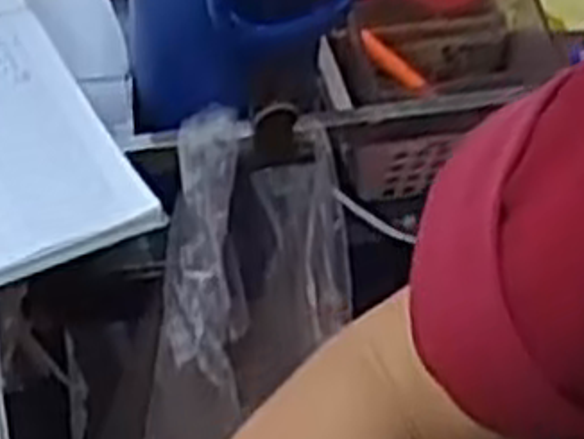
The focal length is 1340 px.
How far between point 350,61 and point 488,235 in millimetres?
385

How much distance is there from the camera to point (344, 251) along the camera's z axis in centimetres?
69.2

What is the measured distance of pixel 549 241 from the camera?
0.345 metres

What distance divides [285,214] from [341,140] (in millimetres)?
49

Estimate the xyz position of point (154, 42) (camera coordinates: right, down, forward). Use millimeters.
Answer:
(-68, -88, 654)

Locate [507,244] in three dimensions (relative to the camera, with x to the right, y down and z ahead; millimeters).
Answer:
(56, 6, 356)

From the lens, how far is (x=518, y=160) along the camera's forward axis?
368 millimetres

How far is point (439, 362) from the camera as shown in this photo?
373 mm

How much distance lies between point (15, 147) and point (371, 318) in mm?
262

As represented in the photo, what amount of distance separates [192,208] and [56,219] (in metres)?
0.081

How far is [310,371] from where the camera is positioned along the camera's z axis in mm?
416

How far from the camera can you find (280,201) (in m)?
0.698

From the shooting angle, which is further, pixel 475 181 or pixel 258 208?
pixel 258 208

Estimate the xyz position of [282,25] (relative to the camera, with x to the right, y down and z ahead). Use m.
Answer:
(-0.004, -0.090, 0.615)

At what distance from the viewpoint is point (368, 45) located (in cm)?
73.0

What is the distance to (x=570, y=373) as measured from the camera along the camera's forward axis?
35.6 cm

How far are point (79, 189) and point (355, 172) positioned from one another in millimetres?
179

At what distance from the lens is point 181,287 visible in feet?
2.103

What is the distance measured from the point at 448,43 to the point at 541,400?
430mm
